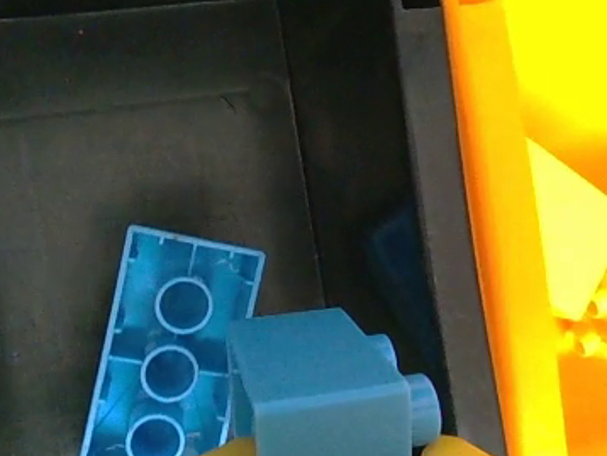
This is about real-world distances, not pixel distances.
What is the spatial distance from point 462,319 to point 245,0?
10.8cm

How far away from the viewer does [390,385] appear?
0.081 metres

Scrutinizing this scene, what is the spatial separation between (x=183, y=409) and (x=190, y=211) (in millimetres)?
50

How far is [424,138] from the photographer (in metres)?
0.109

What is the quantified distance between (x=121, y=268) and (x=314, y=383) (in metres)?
0.085

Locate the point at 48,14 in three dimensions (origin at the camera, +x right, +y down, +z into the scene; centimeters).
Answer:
(-6.3, -5.2, 16.6)

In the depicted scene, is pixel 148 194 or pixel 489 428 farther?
pixel 148 194

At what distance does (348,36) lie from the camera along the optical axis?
0.130 metres

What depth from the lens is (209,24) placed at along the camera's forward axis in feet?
0.574

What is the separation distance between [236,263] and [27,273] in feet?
0.172

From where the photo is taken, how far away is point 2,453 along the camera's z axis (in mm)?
166

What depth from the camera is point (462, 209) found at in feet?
0.363

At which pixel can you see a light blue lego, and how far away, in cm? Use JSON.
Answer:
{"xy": [168, 360], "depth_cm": 15.7}

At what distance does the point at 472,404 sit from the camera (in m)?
0.111

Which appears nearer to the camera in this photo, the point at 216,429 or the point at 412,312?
the point at 412,312

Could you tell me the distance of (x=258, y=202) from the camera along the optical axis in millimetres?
178

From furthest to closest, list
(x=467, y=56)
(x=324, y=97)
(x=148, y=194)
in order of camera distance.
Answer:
1. (x=148, y=194)
2. (x=324, y=97)
3. (x=467, y=56)

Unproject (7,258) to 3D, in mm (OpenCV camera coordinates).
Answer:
(-72, 8, 166)
